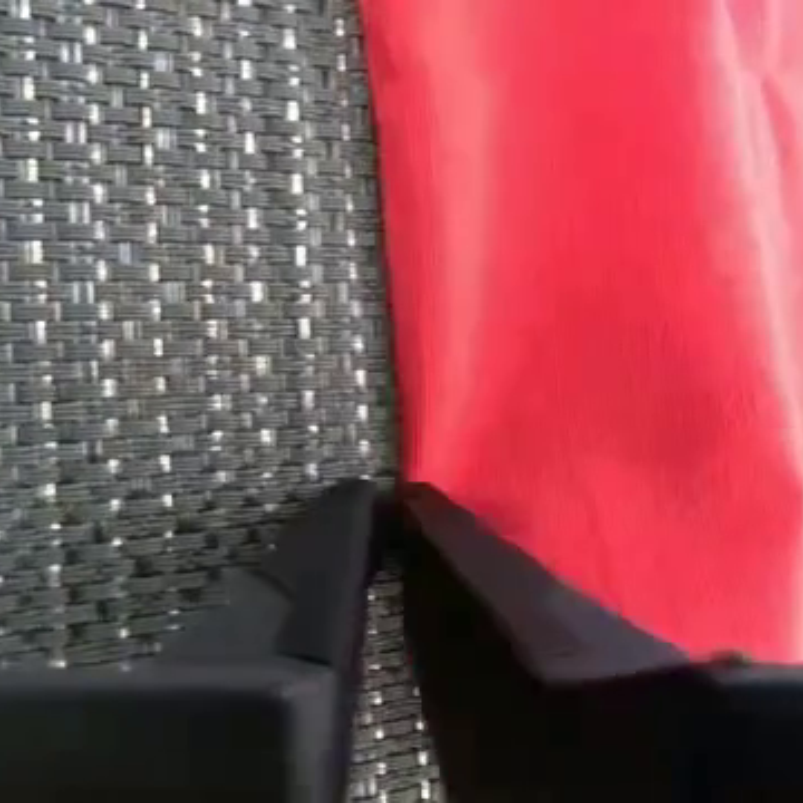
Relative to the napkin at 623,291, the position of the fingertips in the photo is lower.
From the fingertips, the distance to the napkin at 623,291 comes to 5 centimeters.
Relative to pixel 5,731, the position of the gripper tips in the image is higher.
